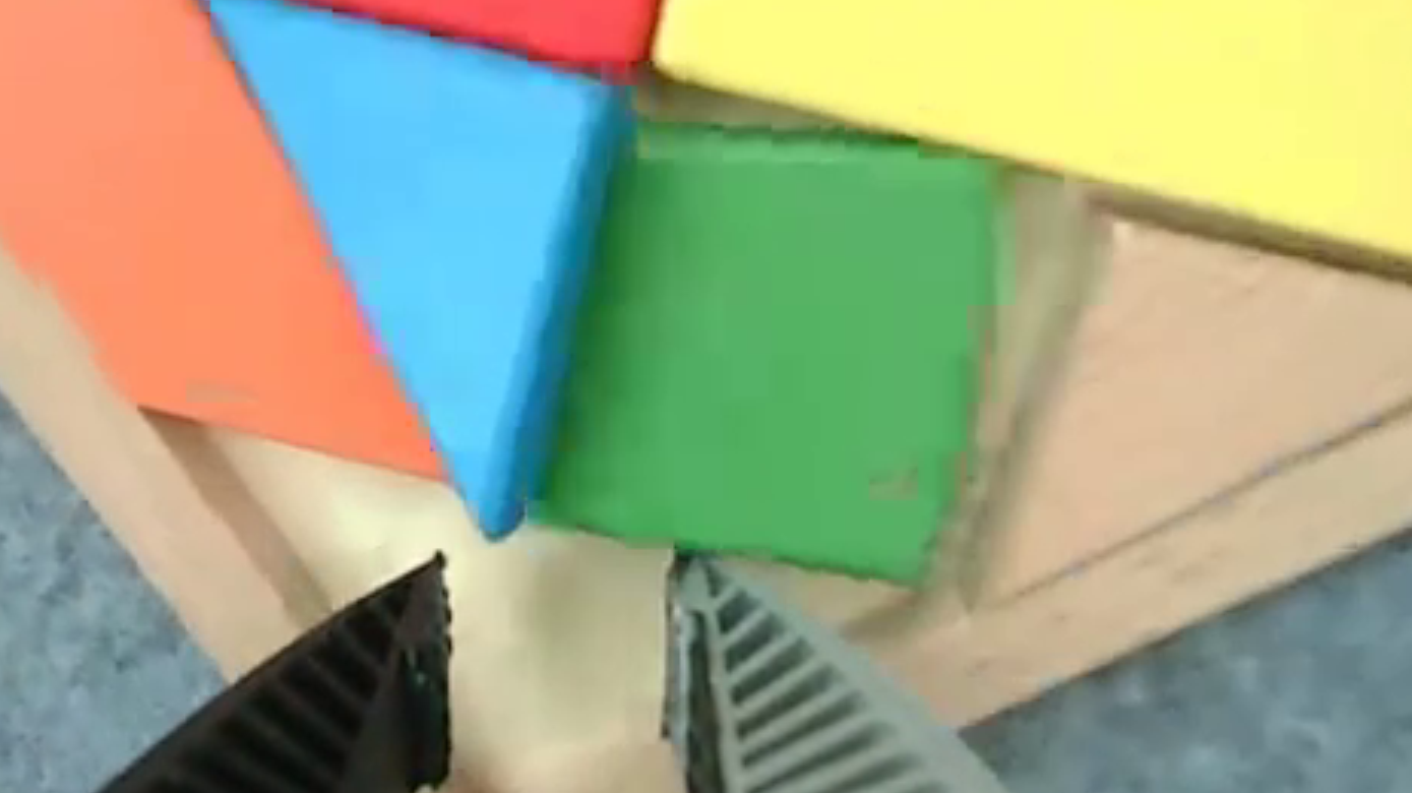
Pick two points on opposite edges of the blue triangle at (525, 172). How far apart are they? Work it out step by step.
Physical size ≈ 2.6 cm
Opposite edges: (340, 268), (630, 119)
Size in pixels = √((630 - 340)² + (268 - 119)²) = 326 px
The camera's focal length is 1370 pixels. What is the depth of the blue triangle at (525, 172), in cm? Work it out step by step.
Distance from the camera = focal length · physical size / size in pixels = 1370 · 2.6 / 326 = 10.9 cm
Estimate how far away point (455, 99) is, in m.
0.105
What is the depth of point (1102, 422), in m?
0.110
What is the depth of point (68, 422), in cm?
12.0
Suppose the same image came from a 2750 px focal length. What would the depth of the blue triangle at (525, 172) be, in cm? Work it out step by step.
Distance from the camera = focal length · physical size / size in pixels = 2750 · 2.6 / 326 = 21.9 cm
